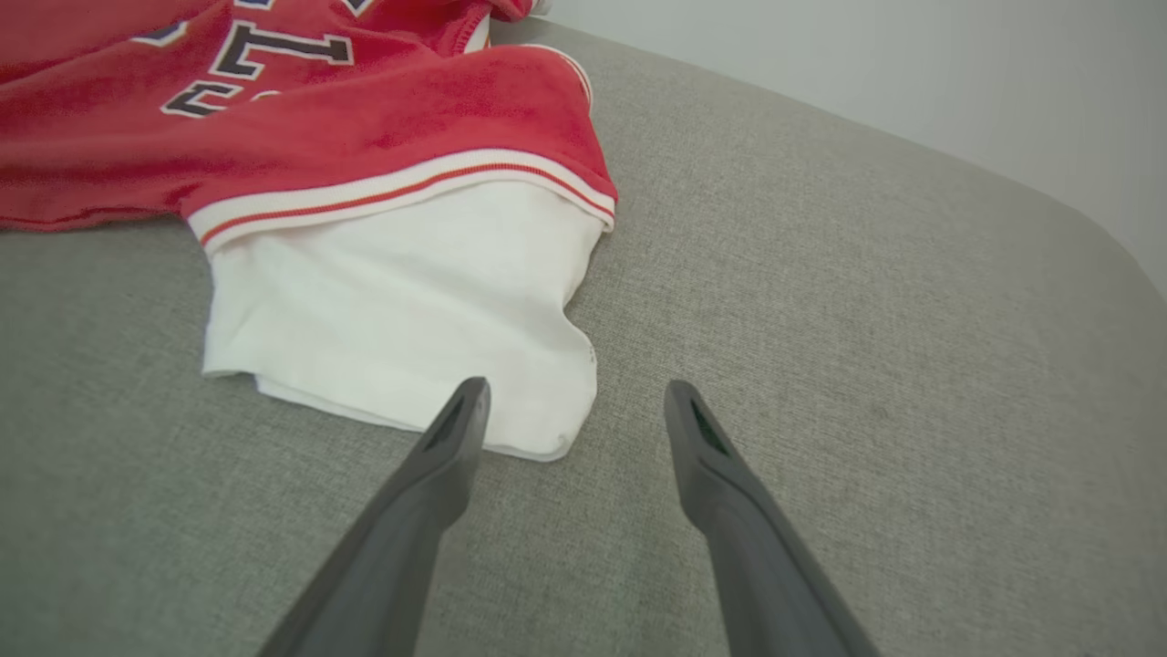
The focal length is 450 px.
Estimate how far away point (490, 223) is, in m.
0.16
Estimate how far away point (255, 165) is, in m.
0.16
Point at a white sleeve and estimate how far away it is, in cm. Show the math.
Pixel: (400, 320)
Opposite edges: (212, 303), (572, 324)
Span in pixels = √((572 − 212)² + (324 − 303)²) = 361 px
Real span ≈ 12.0 cm
Distance = focal length × real span / span in pixels = 450 × 12.0 / 361 = 15.0 cm
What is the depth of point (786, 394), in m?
0.17
